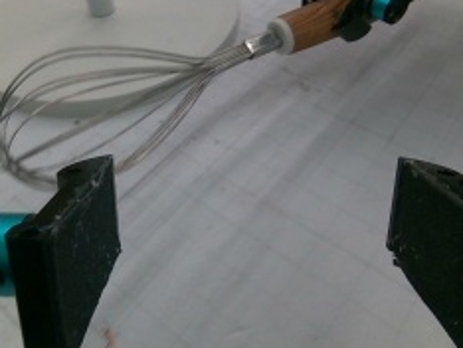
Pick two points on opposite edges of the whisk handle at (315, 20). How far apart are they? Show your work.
True size ~ 2.0 cm
Endpoints: (309, 5), (323, 40)
Size in the image = sqrt((323 - 309)**2 + (40 - 5)**2) = 38 px
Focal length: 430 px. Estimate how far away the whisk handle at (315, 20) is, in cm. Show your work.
Distance = focal length * true size / size in the image = 430 * 2.0 / 38 = 22.6 cm
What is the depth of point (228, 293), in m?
0.191
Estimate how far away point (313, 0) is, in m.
0.244
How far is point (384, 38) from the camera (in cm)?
30.8
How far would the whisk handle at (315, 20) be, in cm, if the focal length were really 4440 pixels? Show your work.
Distance = focal length * true size / size in the image = 4440 * 2.0 / 38 = 233.7 cm
